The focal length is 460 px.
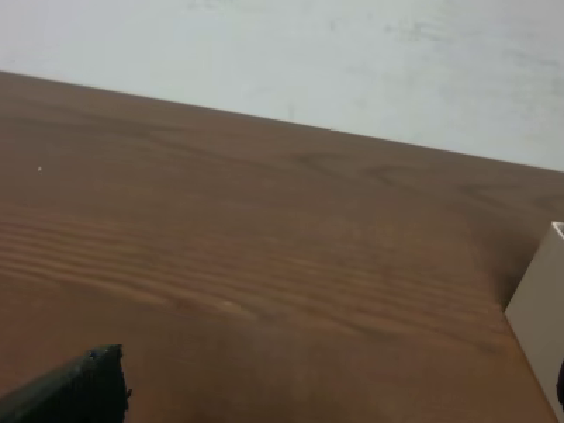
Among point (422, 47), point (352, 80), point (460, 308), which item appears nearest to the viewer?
point (460, 308)

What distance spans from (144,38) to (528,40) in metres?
0.467

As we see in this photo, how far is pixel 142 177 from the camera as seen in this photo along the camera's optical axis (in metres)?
0.460

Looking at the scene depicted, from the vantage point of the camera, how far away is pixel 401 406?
0.903 feet

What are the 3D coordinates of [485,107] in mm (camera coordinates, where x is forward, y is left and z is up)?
(562, -264, 135)

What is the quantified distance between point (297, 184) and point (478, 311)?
221 millimetres

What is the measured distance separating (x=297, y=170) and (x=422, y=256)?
0.173 m

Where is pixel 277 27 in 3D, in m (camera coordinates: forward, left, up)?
(0.548, 0.004, 0.221)

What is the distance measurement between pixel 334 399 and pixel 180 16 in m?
0.474

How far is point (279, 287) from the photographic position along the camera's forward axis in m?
0.353

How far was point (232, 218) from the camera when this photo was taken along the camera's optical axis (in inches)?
16.53

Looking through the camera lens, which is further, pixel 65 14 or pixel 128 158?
pixel 65 14

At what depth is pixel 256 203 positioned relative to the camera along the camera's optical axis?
446 mm

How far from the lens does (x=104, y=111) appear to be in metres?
0.573

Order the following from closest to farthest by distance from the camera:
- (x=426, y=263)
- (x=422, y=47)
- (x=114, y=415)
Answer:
1. (x=114, y=415)
2. (x=426, y=263)
3. (x=422, y=47)

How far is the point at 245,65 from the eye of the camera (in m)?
0.581

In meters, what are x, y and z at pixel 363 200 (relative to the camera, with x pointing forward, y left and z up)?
(0.470, -0.086, 0.012)

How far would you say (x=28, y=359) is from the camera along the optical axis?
283 millimetres

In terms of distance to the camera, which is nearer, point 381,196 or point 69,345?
point 69,345

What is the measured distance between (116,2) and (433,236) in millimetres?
459

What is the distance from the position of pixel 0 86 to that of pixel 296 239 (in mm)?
444

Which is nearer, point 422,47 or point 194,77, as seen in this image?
point 422,47

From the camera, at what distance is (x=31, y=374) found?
0.275 m
